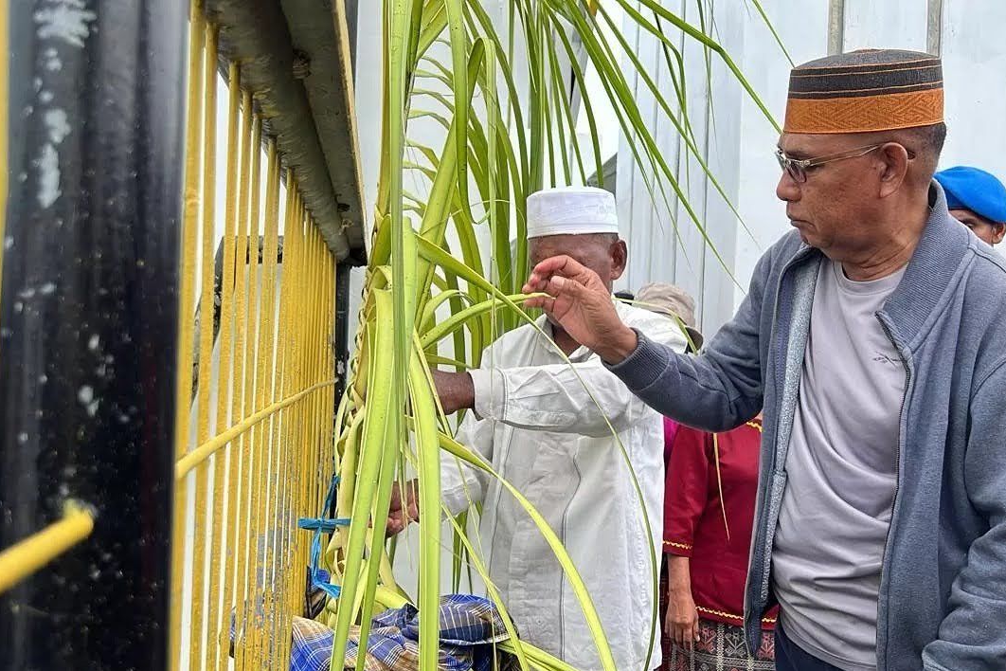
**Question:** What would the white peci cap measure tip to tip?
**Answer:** 0.17 meters

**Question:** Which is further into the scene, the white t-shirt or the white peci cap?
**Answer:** the white peci cap

